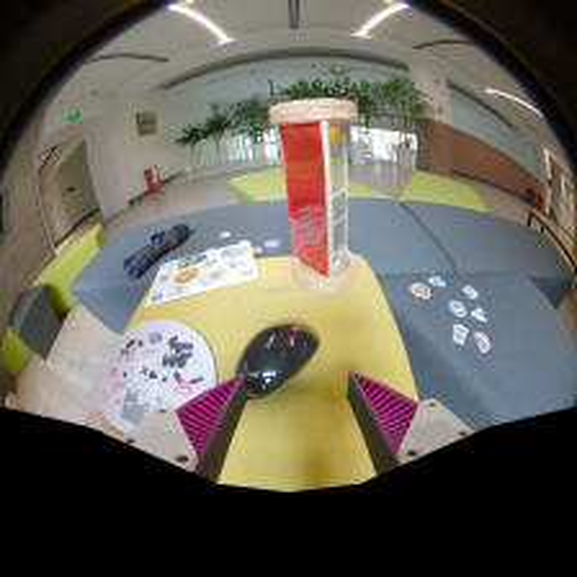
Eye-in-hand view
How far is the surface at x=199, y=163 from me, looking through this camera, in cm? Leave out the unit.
537.6
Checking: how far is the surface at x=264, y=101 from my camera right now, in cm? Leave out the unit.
429.9
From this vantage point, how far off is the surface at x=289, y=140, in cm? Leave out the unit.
22.6
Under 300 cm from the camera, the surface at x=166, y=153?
nope
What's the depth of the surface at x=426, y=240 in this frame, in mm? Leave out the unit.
507
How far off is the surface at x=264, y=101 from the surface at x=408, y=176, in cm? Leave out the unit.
428.9
